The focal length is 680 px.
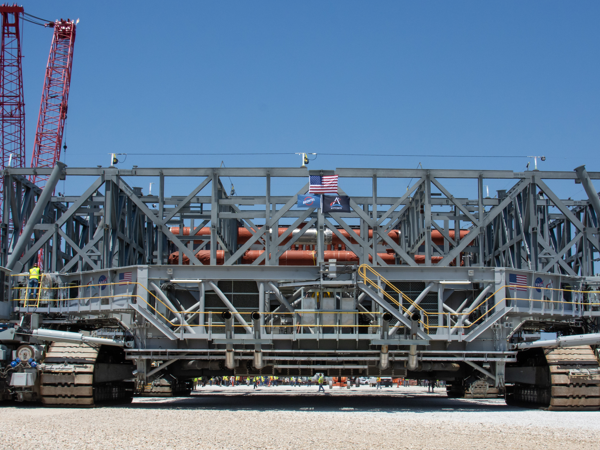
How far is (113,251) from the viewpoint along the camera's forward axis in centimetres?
3455

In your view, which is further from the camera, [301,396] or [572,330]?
[301,396]

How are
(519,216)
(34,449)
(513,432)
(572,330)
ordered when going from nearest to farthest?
(34,449) → (513,432) → (572,330) → (519,216)

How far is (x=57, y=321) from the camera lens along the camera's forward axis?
2864 cm

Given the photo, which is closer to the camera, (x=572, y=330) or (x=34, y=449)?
(x=34, y=449)

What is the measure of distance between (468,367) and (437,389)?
26.0m

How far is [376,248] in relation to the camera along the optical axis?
34971mm

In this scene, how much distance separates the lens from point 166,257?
4372 cm

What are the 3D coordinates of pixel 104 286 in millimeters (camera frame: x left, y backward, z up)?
(7879, -27716, -2486)

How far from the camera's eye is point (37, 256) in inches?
2357

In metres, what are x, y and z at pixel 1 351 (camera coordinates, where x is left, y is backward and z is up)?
(10.82, -25.07, -4.57)

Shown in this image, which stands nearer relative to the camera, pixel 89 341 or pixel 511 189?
pixel 89 341

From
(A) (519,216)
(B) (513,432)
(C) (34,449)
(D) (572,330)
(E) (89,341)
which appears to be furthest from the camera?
(A) (519,216)

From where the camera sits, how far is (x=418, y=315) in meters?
25.5

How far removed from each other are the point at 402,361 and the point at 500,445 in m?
11.1

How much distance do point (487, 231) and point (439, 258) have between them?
17.4ft

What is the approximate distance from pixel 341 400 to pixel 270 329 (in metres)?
7.89

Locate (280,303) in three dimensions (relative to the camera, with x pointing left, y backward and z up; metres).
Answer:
(0.76, -26.95, -3.09)

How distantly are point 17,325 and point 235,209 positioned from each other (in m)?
13.7

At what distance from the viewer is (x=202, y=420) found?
20.3 meters

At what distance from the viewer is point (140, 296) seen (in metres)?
25.6

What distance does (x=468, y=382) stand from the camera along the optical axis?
2806 cm

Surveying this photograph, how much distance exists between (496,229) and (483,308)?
15240 millimetres
